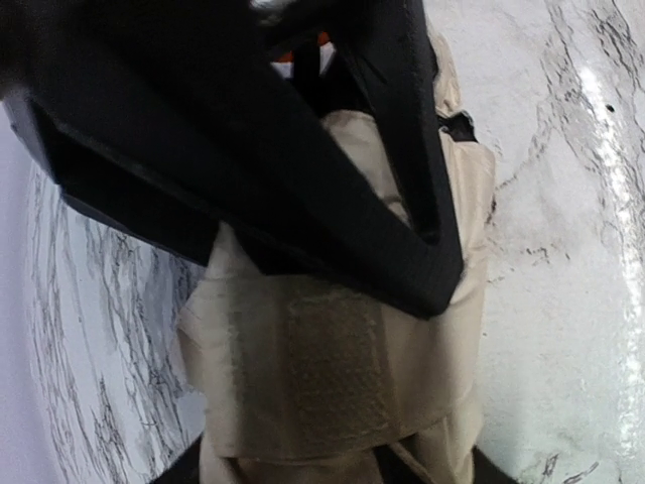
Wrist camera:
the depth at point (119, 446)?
8 in.

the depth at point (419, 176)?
2 in.

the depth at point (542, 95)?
3 in.

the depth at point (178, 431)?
6 in.

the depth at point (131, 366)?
7 in.

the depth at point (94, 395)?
8 in.

